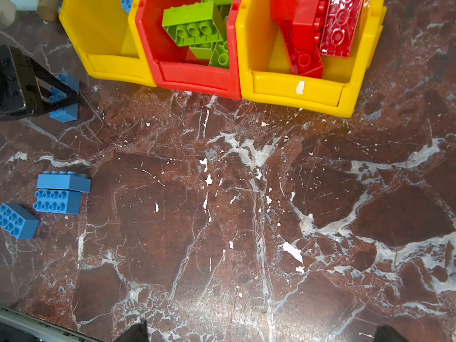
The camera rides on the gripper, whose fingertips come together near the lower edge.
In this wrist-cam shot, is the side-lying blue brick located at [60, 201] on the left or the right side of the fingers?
left
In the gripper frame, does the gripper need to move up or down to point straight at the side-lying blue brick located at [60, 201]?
down
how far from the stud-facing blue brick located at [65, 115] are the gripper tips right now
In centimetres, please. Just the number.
43.1
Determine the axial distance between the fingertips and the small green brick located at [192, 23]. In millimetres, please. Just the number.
255
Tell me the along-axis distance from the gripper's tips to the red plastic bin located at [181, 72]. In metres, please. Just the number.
0.246
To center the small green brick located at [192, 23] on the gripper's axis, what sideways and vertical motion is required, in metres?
left: 0.069 / up: 0.141
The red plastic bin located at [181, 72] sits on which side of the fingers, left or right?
left
